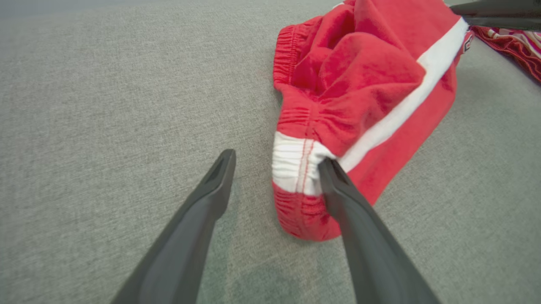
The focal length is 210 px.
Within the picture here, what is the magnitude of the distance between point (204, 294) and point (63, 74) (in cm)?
18.7

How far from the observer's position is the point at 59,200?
103 millimetres

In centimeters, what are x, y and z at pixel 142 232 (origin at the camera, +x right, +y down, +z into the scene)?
(-6.5, 4.4, 10.2)

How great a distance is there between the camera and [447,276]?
118 millimetres

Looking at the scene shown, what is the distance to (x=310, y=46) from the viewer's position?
0.158 m

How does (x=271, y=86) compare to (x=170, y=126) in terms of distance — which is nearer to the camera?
(x=170, y=126)

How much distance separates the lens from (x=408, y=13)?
0.143 metres

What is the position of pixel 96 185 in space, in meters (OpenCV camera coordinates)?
(-0.096, 0.023, 0.110)

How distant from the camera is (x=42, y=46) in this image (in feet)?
0.551

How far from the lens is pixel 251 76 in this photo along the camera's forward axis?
0.176 m

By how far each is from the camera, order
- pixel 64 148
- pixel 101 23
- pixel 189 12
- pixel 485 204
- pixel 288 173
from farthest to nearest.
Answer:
pixel 189 12 → pixel 101 23 → pixel 485 204 → pixel 64 148 → pixel 288 173

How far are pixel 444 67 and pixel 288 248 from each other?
150mm

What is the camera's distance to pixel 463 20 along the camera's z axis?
15.9 cm

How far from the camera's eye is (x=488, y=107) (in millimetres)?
214

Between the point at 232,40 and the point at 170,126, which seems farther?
the point at 232,40

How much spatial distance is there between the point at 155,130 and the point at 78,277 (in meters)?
0.084

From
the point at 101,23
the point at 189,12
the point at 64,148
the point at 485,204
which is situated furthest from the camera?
the point at 189,12

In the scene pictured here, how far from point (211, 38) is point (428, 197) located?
0.748ft

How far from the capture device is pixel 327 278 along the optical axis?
106mm

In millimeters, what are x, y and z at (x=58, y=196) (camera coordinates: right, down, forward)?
(-113, 28, 104)

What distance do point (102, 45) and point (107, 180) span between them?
13.7cm

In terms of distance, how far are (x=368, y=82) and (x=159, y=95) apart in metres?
0.139

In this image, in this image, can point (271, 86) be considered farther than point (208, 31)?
No
